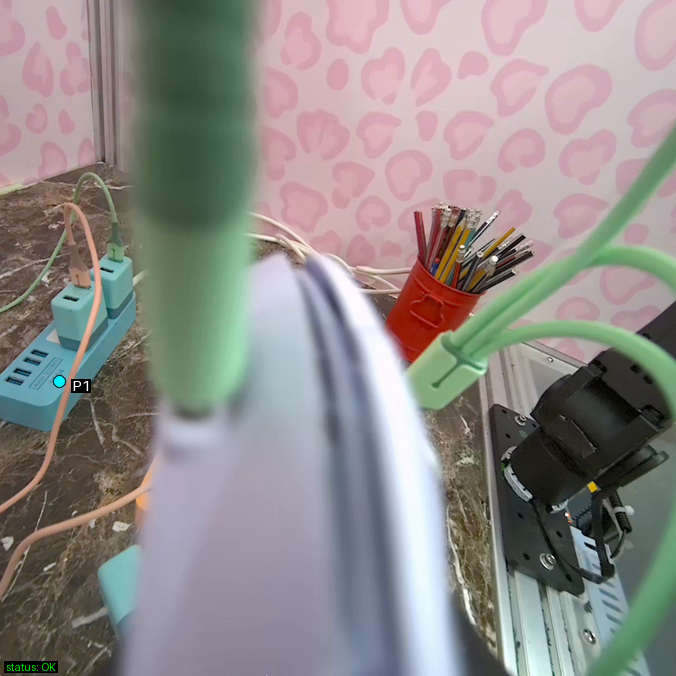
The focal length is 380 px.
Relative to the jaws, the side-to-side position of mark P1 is 20 cm to the left.
